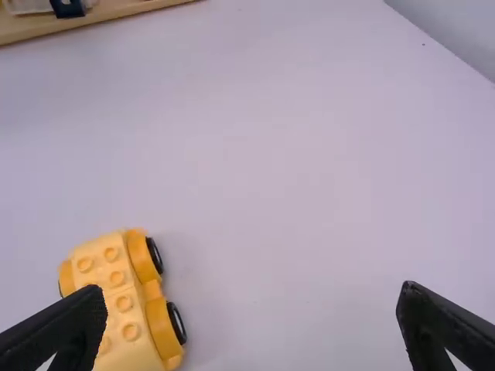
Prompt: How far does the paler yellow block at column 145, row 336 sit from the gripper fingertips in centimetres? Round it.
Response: 10 centimeters

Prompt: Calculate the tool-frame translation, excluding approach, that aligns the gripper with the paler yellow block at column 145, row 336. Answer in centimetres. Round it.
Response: left: 6 centimeters, down: 7 centimeters

